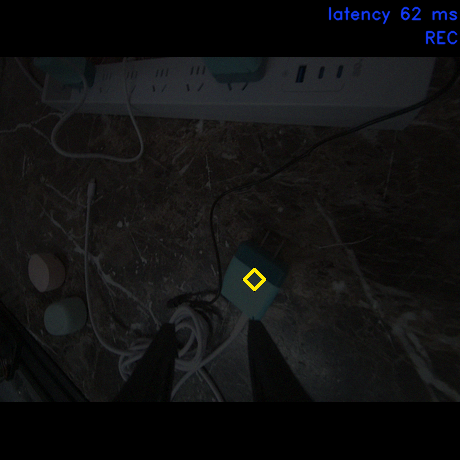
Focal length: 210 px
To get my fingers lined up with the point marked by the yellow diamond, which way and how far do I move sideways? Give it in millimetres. 31 mm right
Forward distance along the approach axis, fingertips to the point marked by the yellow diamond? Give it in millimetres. 58 mm
